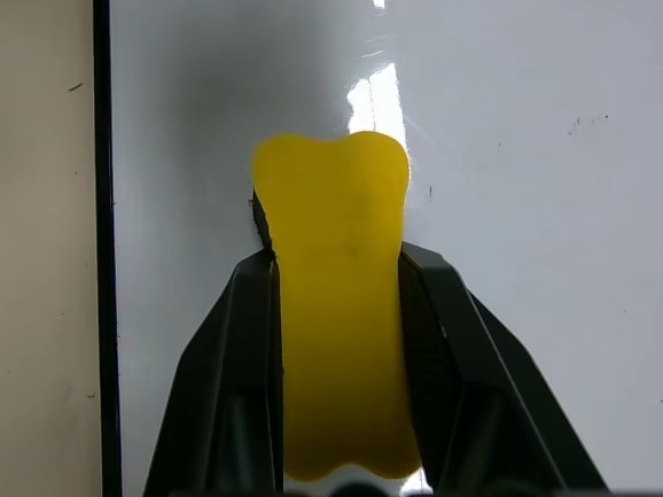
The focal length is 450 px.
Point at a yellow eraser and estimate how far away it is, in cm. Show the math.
Position in the image: (333, 290)
Opposite edges: (330, 140), (342, 465)
Apparent span = sqrt((342 - 330)**2 + (465 - 140)**2) = 325 px
Physical span ~ 6.0 cm
Distance = focal length * physical span / apparent span = 450 * 6.0 / 325 = 8.3 cm
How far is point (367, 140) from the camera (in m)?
0.09
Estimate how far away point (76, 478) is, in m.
0.11
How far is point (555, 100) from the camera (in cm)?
11.5
